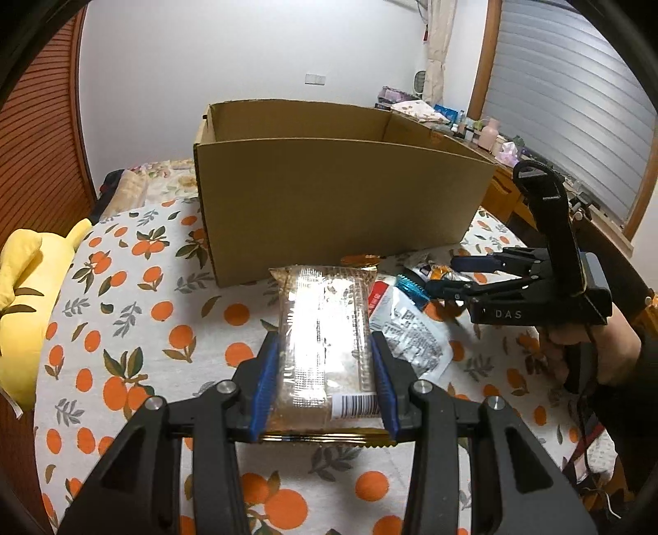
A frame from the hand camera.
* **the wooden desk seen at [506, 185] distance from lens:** 106.8 cm
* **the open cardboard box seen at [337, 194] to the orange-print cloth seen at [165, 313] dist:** 16.6 cm
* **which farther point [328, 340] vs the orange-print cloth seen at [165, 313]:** The orange-print cloth seen at [165, 313]
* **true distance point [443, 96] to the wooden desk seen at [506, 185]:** 116.8 cm
